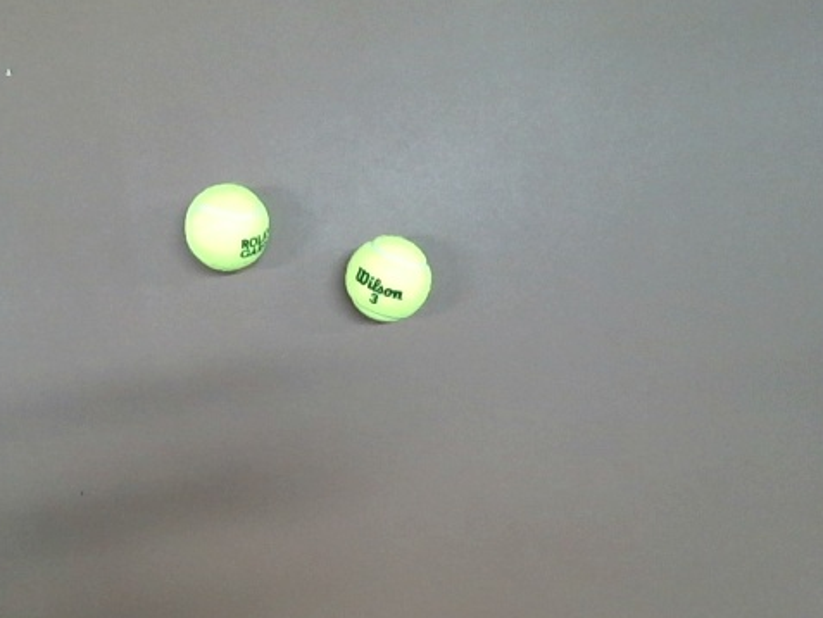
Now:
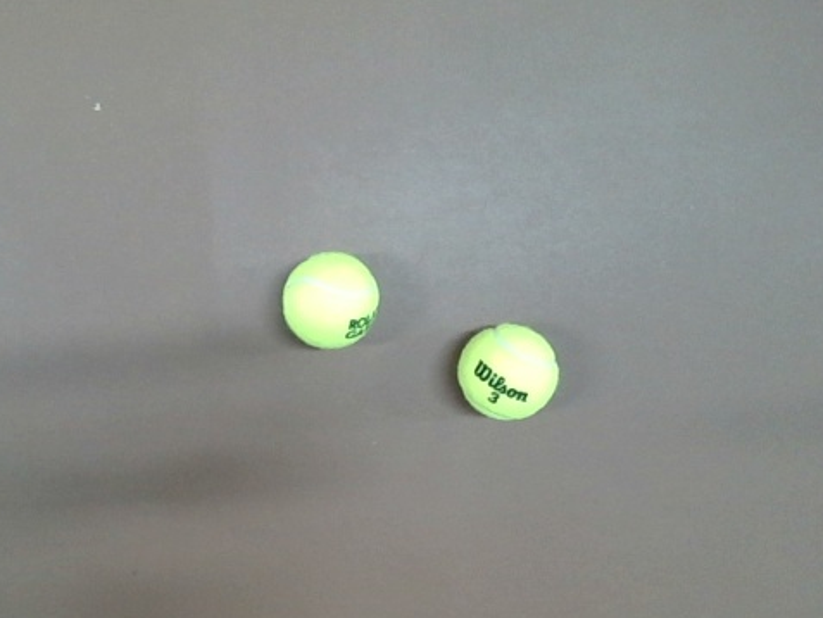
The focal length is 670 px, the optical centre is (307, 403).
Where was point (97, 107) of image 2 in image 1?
[8, 73]
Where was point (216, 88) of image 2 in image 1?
[112, 50]
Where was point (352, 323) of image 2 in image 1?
[244, 242]
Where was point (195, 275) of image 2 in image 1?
[110, 218]
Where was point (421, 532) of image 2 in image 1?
[333, 433]
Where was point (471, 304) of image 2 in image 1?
[355, 224]
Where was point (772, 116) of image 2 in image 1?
[597, 38]
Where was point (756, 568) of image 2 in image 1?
[630, 441]
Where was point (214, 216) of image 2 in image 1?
[122, 164]
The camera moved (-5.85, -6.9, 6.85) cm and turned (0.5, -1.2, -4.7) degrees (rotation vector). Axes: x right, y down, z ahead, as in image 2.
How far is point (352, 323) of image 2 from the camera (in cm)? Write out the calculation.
In image 1: (244, 242)
Lens distortion: small
Corrected for the turn = (244, 242) rotated by (-0.5, 1.2, 4.7) degrees = (271, 244)
Disparity in x = 271 - 352 = -81 px
Pixels from centre = 271 - 307 = -36 px
Depth = (focal length × move right - pixels from centre × move ahead) / disparity = (670 × (-5.85) - (-36) × 6.85) / (-81) = (-3919.5 - (-246.6)) / (-81) = -3672.9 / (-81) = 45.3 cm
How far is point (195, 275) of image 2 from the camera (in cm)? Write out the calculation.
In image 1: (110, 218)
Lens distortion: small
Corrected for the turn = (110, 218) rotated by (-0.5, 1.2, 4.7) degrees = (141, 210)
Disparity in y = 210 - 275 = -65 px
Pixels from centre = 210 - 403 = -193 px
Depth = (focal length × move down - pixels from centre × move ahead) / disparity = (670 × (-6.9) - (-193) × 6.85) / (-65) = (-4623 - (-1322.05)) / (-65) = -3300.95 / (-65) = 50.8 cm
